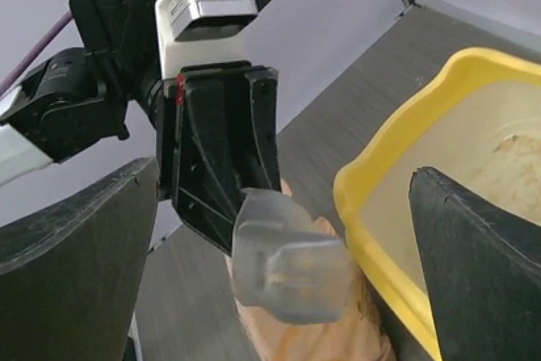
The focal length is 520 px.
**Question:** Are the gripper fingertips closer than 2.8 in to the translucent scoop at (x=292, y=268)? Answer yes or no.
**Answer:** no

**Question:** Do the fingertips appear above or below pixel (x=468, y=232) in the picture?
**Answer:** above

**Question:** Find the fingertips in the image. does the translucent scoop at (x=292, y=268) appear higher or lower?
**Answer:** lower

